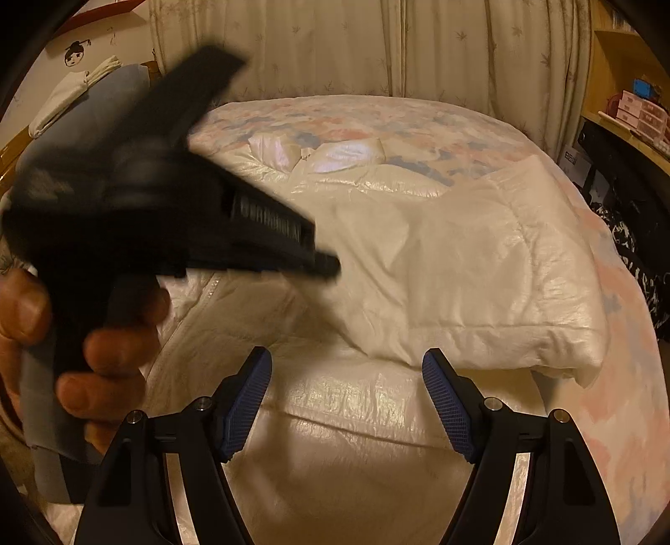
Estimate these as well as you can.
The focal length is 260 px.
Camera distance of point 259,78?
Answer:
Maybe 1184mm.
